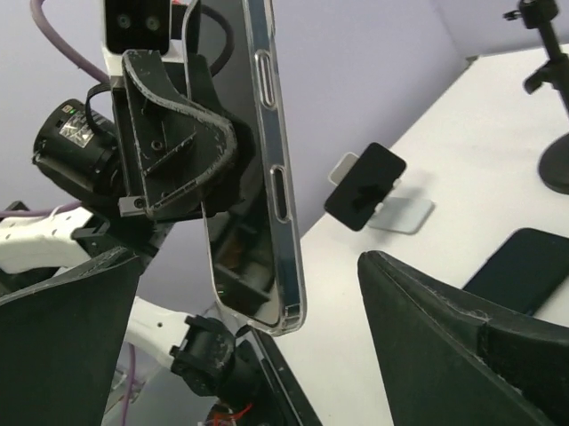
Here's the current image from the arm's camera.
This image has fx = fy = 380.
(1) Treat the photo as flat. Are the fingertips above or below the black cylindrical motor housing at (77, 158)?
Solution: below
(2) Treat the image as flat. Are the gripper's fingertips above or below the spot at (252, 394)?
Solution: above
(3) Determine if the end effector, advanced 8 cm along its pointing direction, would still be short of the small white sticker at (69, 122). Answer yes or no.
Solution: yes
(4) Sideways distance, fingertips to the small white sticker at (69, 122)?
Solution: 13.4 cm to the left
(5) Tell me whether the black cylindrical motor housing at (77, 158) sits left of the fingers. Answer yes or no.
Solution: yes
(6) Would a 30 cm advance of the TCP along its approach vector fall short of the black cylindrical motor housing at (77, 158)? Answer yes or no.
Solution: no
